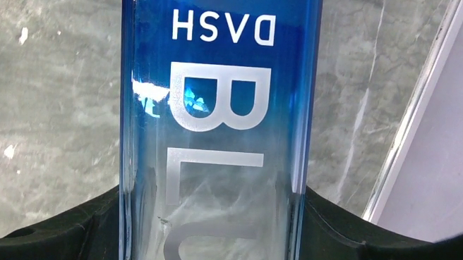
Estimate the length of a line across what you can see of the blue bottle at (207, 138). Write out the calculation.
Physical size ≈ 5.8 cm
Edges: (121, 138), (308, 140)
Apparent size = sqrt((308 - 121)^2 + (140 - 138)^2) = 187 px
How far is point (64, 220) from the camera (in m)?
0.083
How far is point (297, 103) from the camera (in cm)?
9.2
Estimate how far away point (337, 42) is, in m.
0.209
